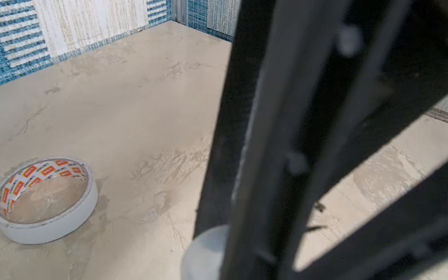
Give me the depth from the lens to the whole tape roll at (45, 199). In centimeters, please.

31.5 cm

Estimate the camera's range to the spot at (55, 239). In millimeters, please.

281 mm

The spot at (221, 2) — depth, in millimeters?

721 mm

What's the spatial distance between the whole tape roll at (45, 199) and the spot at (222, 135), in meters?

0.319 m

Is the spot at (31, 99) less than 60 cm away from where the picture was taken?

yes

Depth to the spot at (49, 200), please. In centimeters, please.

31.5 cm

